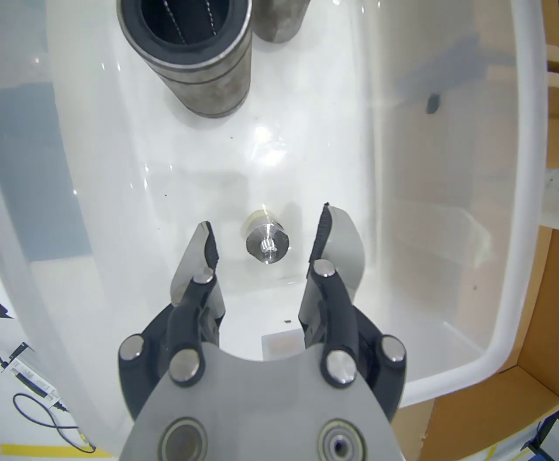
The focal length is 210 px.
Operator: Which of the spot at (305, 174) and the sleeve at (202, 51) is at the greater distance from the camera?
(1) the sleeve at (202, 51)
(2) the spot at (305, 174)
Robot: (2)
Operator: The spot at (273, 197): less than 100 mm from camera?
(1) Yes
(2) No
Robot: (2)
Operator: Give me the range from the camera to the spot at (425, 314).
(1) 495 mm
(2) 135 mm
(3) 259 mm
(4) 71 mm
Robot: (2)
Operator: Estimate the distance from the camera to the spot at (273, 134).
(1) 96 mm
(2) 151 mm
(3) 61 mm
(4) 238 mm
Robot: (2)
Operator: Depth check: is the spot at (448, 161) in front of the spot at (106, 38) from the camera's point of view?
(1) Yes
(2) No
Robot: (1)
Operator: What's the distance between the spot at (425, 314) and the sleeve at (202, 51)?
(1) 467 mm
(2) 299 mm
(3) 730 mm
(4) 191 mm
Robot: (4)
